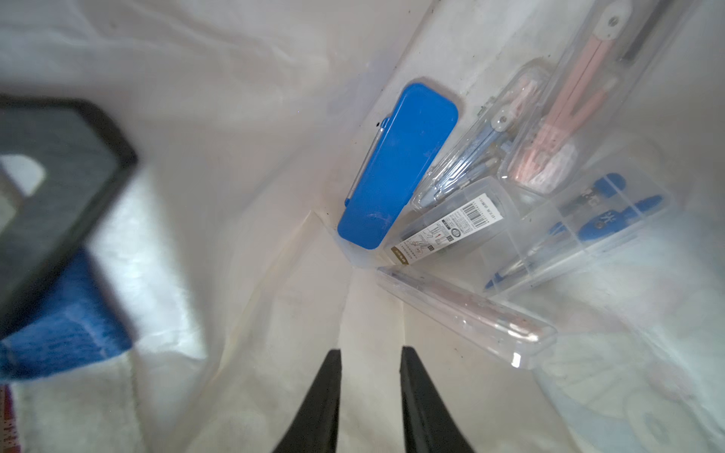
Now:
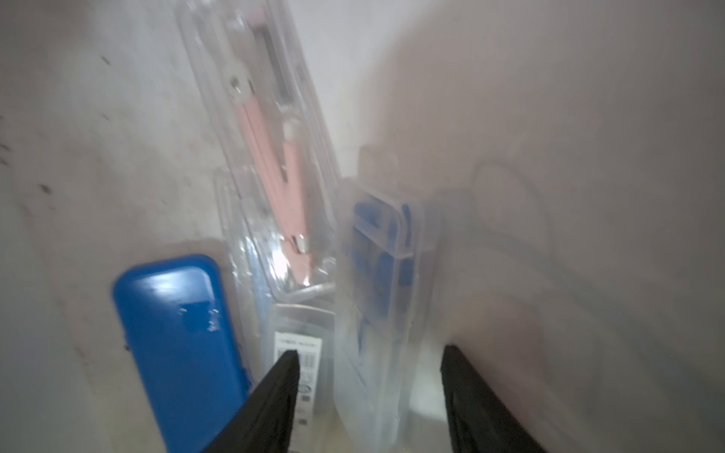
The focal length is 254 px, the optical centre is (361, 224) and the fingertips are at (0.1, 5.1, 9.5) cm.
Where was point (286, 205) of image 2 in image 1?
[557, 129]
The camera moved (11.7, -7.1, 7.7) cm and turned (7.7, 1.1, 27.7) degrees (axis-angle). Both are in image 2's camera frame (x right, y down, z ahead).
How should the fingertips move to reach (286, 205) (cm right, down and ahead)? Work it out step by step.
Same point in image 1: (557, 129)
Lens distortion: small
Corrected for the turn = (557, 129) rotated by (-7.7, -1.1, -27.7) degrees = (484, 94)
Parallax in x = 484 − 286 = 198 px
Pixels from centre = 484 − 361 = 123 px
Depth = (focal length × move right − pixels from centre × move ahead) ÷ parallax = (254 × 11.7 − 123 × 7.7) ÷ 198 = (2971.8 − 947.1) ÷ 198 = 2024.7 ÷ 198 = 10.2 cm
Right of the camera = (x − centre x) × depth ÷ focal length = (286 − 361) × 10.2 ÷ 254 = -3.0 cm
Down from the camera = (y − centre y) × depth ÷ focal length = (205 − 224) × 10.2 ÷ 254 = -0.8 cm
From the fingertips = (right, down, depth) − fingertips = (-3.0, -0.8, 10.2) − (0.1, 5.1, 9.5) = (-3.1, -5.9, 0.7) cm
Between the fingers? no
